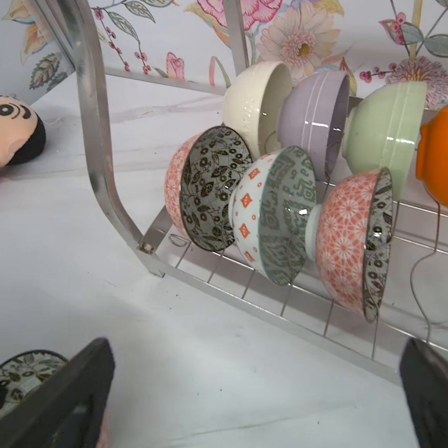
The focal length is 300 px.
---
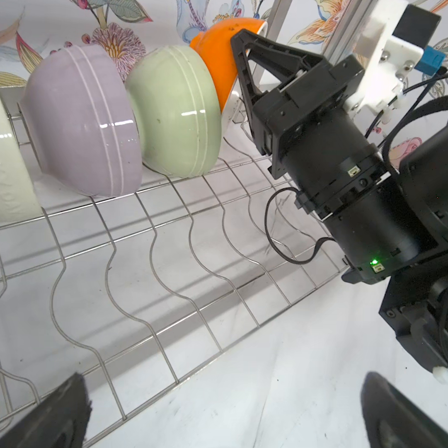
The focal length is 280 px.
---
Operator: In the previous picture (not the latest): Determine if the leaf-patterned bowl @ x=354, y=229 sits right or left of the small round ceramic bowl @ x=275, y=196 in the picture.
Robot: Right
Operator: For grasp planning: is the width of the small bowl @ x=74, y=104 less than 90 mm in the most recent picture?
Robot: Yes
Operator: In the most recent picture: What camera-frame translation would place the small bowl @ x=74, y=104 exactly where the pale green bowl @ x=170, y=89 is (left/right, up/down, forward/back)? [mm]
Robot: Right: 57 mm, then up: 28 mm, then forward: 38 mm
